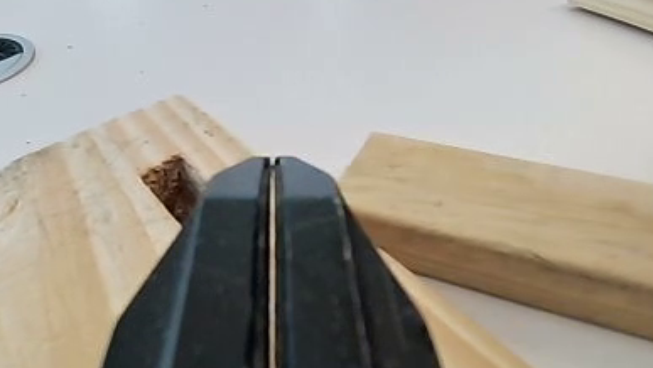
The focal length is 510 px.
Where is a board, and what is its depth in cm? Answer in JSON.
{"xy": [608, 252], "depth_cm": 12.4}
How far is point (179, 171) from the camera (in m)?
0.154
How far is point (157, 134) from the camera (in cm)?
16.3
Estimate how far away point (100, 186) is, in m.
0.143
